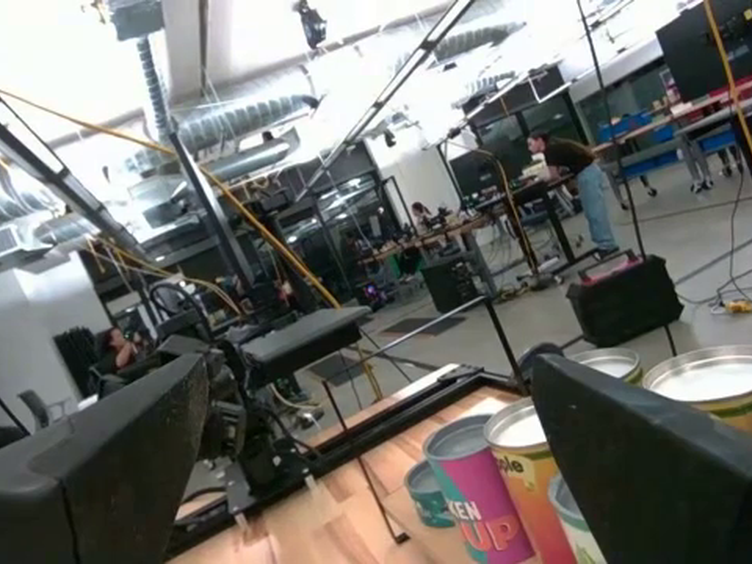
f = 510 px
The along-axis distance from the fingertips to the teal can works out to 9.8 inches.
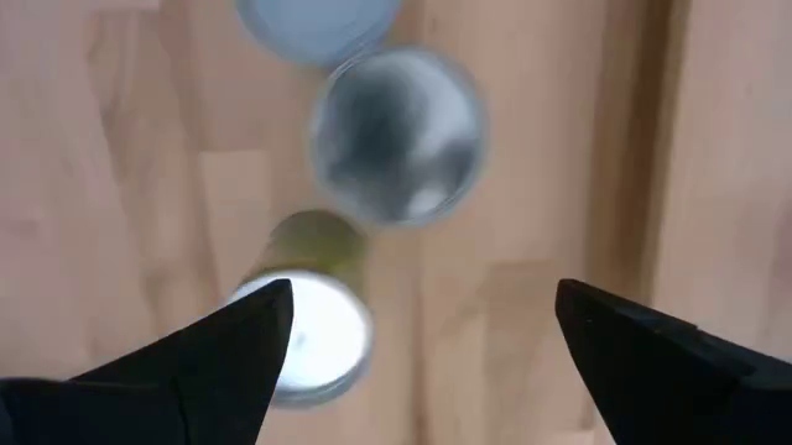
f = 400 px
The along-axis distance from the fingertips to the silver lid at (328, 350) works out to 1.8 inches.
